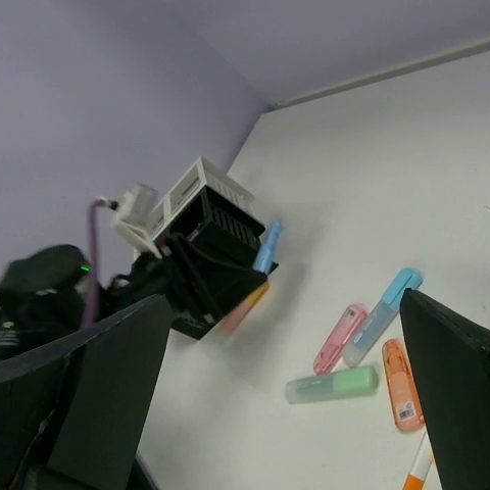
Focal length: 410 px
### my fingertips and the blue marker near 409,280, less than 40 centimetres apart?
A: Yes
B: No
A

### Fingertips: closer than 48 centimetres to the orange marker near 404,400?
A: No
B: Yes
B

### Where is the pink marker near 354,315 left-right relative to the gripper fingers, and how far?
A: right 6.6 centimetres
B: left 6.6 centimetres
A

### In the approach direction, what's the distance between the fingertips and the pink marker near 354,315?
A: 14.4 centimetres
B: 29.8 centimetres
A

